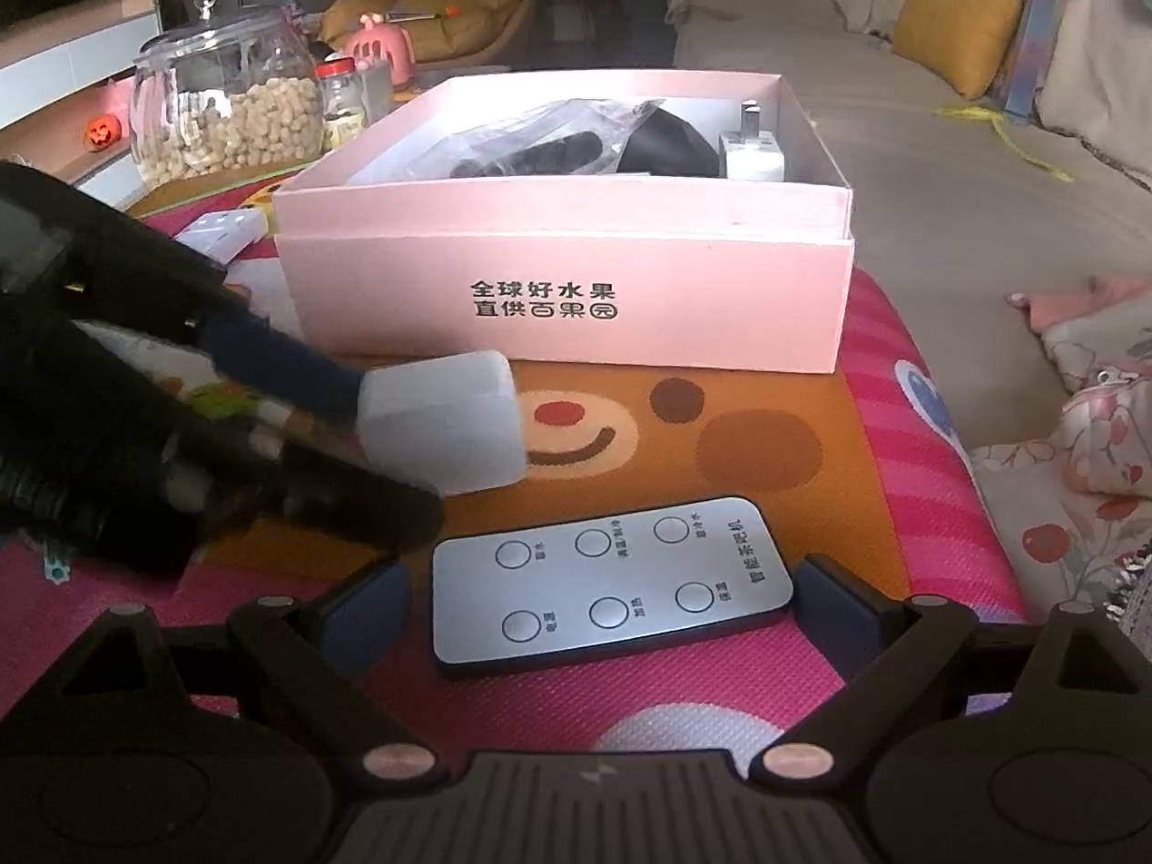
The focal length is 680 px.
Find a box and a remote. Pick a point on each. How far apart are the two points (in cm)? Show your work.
Box: pixel (563, 299), depth ≈ 22.2 cm
Remote: pixel (613, 585), depth ≈ 15.5 cm
Difference in the image plane ≈ 7.8 cm
Depth difference = 22.2 - 15.5 = 6.7 cm
Straight-line distance = √(difference in the image plane² + depth difference²) = √(7.8² + 6.7²) = 10.3 cm
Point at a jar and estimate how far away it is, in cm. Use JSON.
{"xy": [230, 98], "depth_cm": 69.0}
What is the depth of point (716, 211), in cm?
19.8
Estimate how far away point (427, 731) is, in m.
0.131
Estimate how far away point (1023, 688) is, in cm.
6.0
